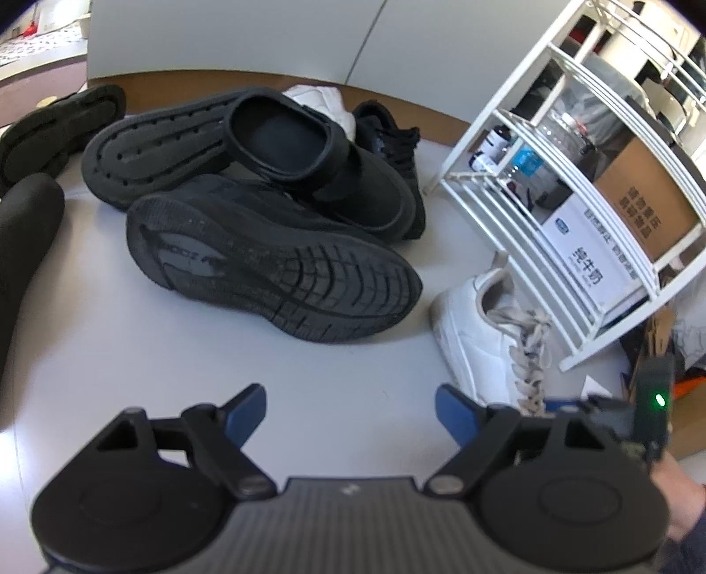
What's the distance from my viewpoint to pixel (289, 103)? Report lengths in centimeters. 29.8 centimeters
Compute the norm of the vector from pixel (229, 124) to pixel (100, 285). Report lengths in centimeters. 22.5 centimeters
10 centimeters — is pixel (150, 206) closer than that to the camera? no
